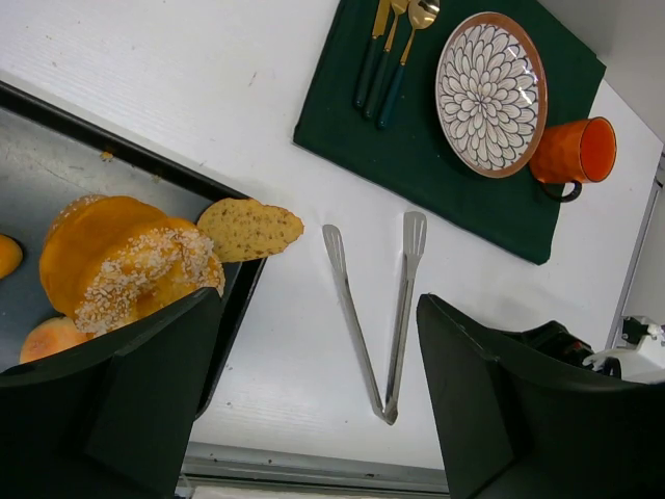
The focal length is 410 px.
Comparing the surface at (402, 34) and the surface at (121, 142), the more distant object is the surface at (402, 34).
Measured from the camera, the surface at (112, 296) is 265 mm away.
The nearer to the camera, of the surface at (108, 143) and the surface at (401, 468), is the surface at (108, 143).
